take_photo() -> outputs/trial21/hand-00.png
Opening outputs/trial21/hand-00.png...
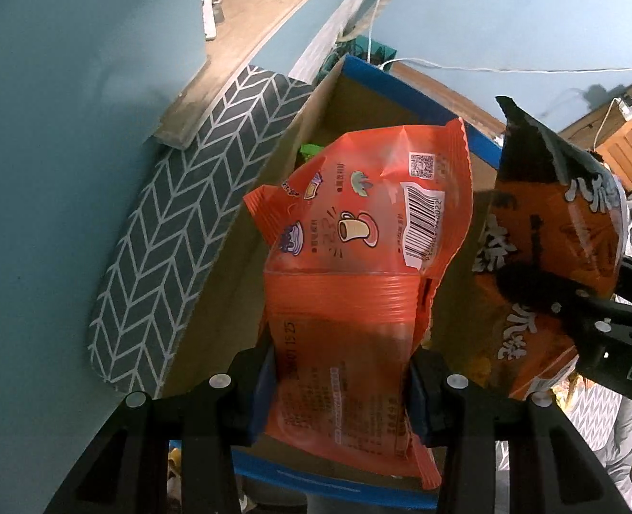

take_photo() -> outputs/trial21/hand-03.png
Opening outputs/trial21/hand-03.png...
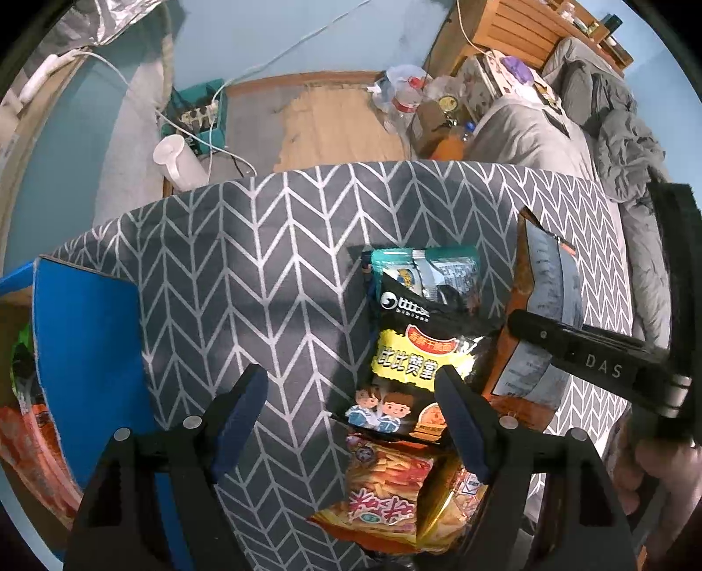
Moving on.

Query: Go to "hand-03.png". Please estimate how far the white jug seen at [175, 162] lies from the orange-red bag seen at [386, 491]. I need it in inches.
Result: 35.6 in.
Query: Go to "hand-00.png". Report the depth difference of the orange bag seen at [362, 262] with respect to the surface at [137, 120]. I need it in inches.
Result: -4.4 in.
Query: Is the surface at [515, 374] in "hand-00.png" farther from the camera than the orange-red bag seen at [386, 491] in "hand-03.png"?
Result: No.
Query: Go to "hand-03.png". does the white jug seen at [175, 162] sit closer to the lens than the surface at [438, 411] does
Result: No.
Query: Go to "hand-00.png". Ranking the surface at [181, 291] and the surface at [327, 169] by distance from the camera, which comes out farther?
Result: The surface at [181, 291].
